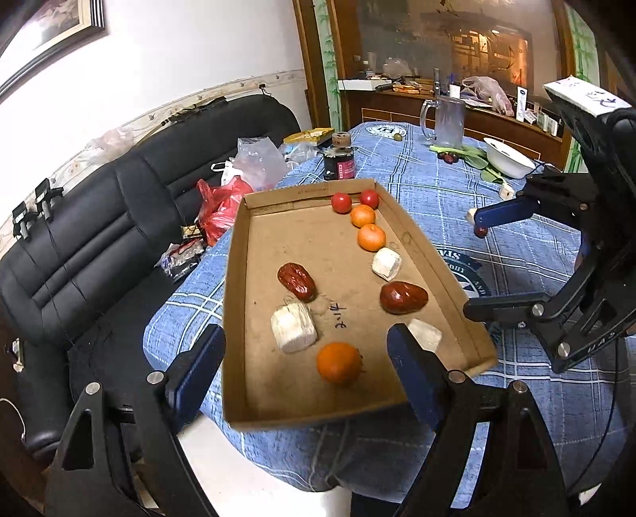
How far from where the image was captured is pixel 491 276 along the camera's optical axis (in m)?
0.23

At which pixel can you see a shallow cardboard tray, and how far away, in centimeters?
[270,414], 15.7 centimeters

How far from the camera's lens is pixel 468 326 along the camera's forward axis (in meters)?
0.17

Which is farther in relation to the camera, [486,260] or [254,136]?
[254,136]

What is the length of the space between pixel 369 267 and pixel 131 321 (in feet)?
2.73

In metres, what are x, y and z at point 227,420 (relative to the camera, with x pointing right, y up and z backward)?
(-0.049, -0.101, -0.125)

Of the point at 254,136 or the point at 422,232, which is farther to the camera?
the point at 254,136

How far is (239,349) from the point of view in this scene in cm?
19.0

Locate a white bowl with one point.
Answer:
(506,156)

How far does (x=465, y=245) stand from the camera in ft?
0.90

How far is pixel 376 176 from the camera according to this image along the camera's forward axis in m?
0.43

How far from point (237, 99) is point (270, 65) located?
1.525 feet

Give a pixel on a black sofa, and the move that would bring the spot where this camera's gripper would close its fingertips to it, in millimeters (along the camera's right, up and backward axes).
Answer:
(99,238), offset (-814, 122, -577)

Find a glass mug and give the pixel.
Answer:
(447,119)

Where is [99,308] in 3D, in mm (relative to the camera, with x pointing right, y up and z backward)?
(-834, -190, -713)

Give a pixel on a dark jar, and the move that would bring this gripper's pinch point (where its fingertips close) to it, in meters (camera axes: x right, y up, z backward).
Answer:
(338,160), offset (0.056, 0.209, -0.269)

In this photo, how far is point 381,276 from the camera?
24.2cm

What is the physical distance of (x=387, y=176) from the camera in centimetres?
41.9

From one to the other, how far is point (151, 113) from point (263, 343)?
1.27m

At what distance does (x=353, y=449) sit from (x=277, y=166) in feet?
2.79

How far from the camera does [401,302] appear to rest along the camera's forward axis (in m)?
0.20

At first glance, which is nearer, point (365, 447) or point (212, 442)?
point (365, 447)
